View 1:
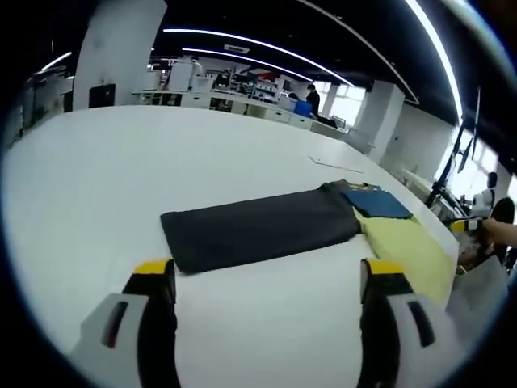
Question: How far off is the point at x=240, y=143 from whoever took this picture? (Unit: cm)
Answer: 50.4 centimetres, roughly.

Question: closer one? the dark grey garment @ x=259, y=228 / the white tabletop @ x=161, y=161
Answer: Going with the dark grey garment.

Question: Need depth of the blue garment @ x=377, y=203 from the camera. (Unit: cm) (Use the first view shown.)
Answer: 39.0 centimetres.

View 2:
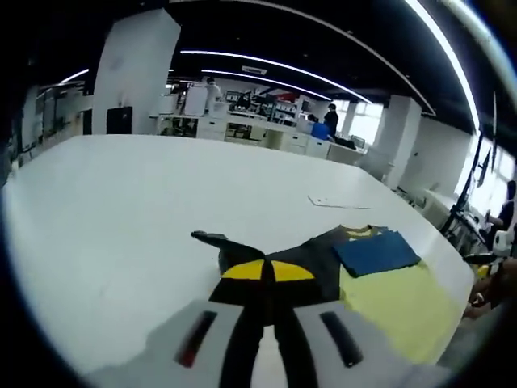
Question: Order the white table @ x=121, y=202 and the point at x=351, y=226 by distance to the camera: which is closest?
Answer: It looks like the white table @ x=121, y=202 is nearer.

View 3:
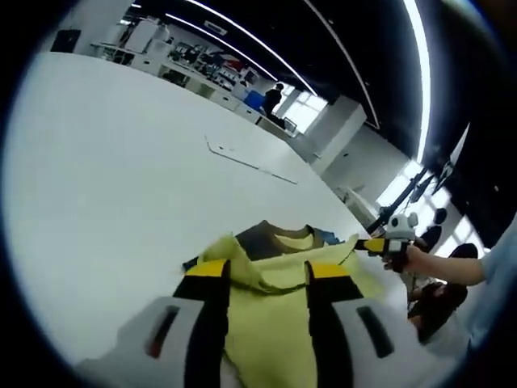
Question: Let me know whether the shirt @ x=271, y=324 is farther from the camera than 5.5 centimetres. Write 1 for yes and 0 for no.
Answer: 1

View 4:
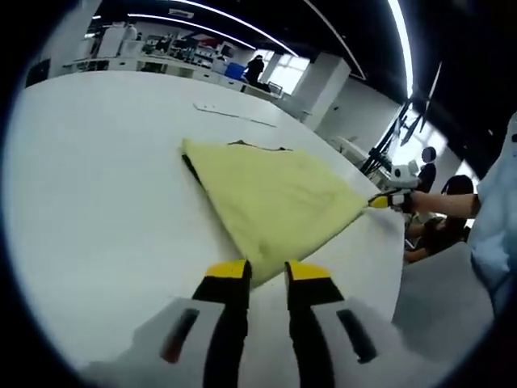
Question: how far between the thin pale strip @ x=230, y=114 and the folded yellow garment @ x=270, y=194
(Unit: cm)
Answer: ~34.2 centimetres

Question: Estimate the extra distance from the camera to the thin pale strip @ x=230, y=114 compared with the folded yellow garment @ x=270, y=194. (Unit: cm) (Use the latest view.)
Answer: The thin pale strip @ x=230, y=114 sits 23.3 centimetres further back.

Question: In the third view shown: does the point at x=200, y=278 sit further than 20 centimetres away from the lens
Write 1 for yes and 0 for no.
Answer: 0

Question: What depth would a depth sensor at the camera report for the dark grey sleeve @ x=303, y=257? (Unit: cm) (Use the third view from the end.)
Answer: Maybe 29.5 centimetres.

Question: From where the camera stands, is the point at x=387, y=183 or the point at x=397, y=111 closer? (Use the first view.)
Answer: The point at x=387, y=183, it seems.

